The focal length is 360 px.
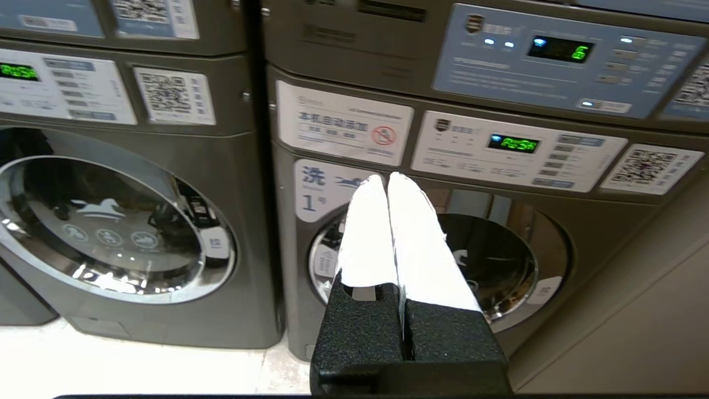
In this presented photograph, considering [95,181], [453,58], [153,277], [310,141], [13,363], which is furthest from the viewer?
[13,363]

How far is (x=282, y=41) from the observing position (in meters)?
0.462

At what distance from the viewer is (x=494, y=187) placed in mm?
573

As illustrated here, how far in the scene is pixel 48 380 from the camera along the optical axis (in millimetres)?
1107

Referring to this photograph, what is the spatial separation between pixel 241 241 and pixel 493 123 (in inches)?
22.03

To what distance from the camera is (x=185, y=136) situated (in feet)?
1.943

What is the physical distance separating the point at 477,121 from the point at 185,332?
104.4 centimetres

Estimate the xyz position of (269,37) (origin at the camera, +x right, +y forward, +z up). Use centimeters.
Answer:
(-10.9, 47.1, 20.9)

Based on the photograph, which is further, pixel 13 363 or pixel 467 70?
pixel 13 363

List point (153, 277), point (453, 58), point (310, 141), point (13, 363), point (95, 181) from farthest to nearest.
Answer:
point (13, 363)
point (153, 277)
point (95, 181)
point (310, 141)
point (453, 58)

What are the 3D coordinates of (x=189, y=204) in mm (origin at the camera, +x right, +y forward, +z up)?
(-318, 709, -10)

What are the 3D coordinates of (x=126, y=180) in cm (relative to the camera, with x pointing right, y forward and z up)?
(-42.3, 67.9, 3.5)

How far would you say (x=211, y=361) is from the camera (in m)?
1.167

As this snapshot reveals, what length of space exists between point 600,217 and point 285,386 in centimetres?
98.4

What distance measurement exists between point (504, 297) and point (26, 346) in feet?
4.691

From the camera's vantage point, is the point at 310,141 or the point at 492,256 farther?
the point at 492,256

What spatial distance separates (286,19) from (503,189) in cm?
39.7

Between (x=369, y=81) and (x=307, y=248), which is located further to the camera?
(x=307, y=248)

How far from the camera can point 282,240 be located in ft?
2.547

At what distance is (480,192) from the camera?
585 mm

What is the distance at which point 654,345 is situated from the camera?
84.1cm

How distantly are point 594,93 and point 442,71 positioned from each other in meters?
0.189

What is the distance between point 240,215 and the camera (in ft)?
2.403
